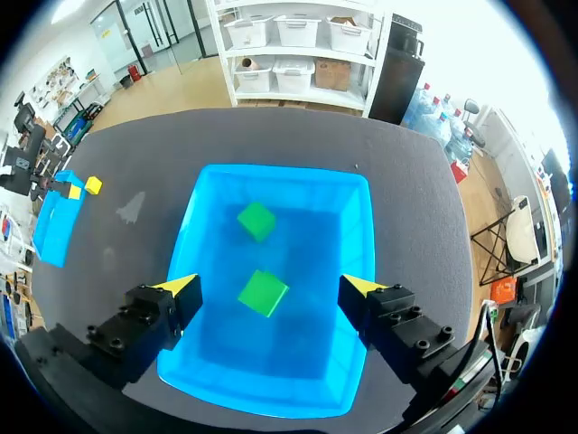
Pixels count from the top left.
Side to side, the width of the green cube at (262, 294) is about 2.7 centimetres.
